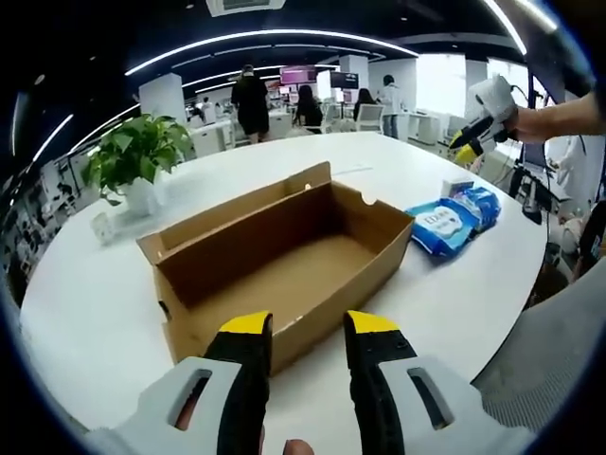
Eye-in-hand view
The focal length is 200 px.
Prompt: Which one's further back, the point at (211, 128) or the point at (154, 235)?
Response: The point at (211, 128).

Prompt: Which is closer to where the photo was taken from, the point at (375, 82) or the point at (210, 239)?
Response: The point at (210, 239).

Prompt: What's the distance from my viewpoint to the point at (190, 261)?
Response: Approximately 0.2 meters.

